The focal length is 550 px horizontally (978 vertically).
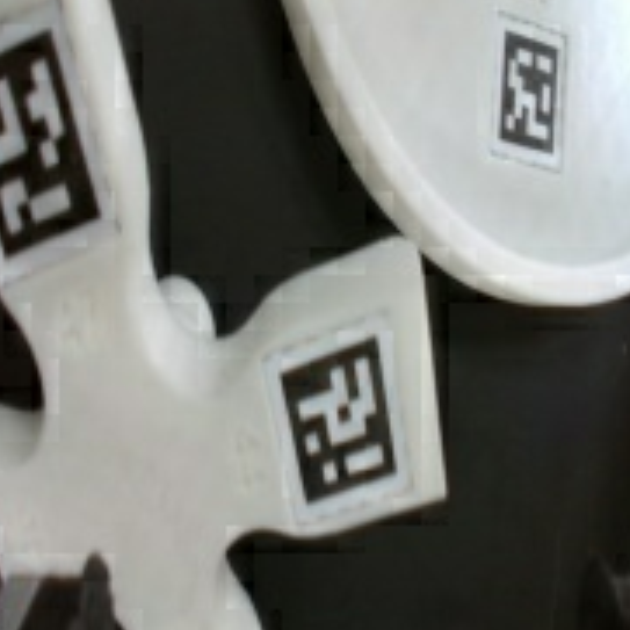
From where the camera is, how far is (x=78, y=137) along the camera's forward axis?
0.096 metres

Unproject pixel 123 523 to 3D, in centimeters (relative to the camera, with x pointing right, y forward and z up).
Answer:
(-4.2, 12.0, -2.6)

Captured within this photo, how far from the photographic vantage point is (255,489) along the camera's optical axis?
11.7 cm

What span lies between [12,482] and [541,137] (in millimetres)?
163

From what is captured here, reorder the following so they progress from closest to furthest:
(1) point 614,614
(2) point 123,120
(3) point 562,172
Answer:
(1) point 614,614 < (2) point 123,120 < (3) point 562,172

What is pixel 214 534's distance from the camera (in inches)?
4.74

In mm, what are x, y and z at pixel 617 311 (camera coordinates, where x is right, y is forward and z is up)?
(107, 195, 1)

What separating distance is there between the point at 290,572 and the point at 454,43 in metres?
0.106

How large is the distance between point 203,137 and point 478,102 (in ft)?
0.286

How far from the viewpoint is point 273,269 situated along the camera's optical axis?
165mm

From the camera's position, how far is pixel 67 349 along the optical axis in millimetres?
108

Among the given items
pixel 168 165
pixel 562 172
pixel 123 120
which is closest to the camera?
pixel 123 120

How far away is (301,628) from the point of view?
0.168 m

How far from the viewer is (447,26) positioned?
174 mm

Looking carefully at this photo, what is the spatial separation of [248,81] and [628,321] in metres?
0.141

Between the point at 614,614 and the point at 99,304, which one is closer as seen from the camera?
the point at 614,614

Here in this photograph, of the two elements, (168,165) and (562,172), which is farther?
(562,172)

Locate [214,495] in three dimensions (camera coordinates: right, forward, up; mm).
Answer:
(-22, 117, -22)

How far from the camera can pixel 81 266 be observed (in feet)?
0.338

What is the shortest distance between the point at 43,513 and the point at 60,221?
0.040m

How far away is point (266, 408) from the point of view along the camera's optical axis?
11.1 cm

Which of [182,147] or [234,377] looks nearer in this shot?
[234,377]

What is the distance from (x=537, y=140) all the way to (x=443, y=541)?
8.0 centimetres
